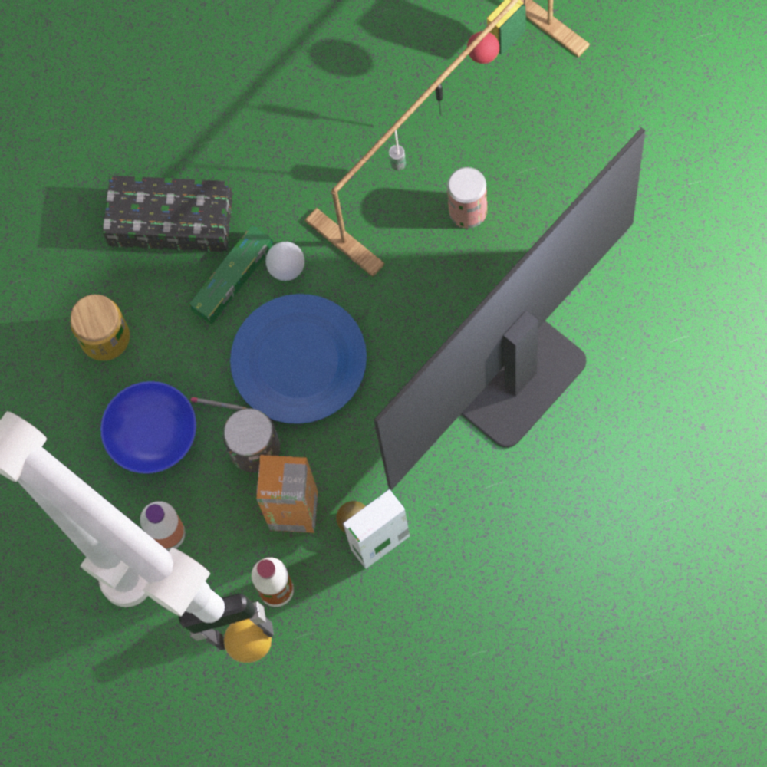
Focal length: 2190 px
Operator: Calculate the distance from the sponge seen at x=508, y=24 to the jar seen at x=100, y=327.
(A) 0.34 metres
(B) 0.87 metres
(C) 0.22 metres
(D) 0.55 metres
Robot: (B)
Operator: Guess how far the jar seen at x=100, y=327 is from the lens.
(A) 3.69 metres
(B) 5.62 metres
Robot: (A)
Operator: So how far away from us is point x=126, y=20 in this picture?
(A) 3.99 metres
(B) 7.10 metres
Robot: (A)
Operator: Can you tell how far the box seen at x=287, y=493 is from the camera?
(A) 2.31 metres
(B) 3.48 metres
(C) 1.53 metres
(D) 1.02 metres
Robot: (B)
Operator: What's the depth to the sponge seen at x=508, y=24?
(A) 1.75 metres
(B) 3.76 metres
Robot: (B)
Operator: how about the bottle seen at x=162, y=525, is it farther than 1.8 metres from the camera
(A) No
(B) Yes
Robot: (B)
